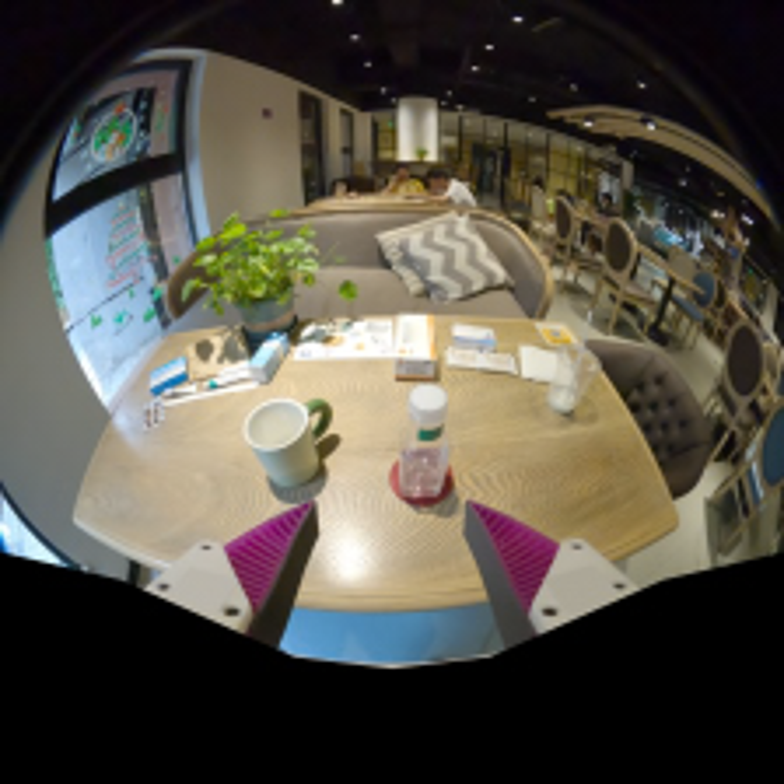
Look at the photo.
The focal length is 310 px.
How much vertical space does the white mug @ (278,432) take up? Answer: 9.7 centimeters
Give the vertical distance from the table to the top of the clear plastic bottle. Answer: 16.9 centimeters
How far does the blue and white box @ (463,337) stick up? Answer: 2.7 centimeters
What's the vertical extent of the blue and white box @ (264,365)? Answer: 4.2 centimeters
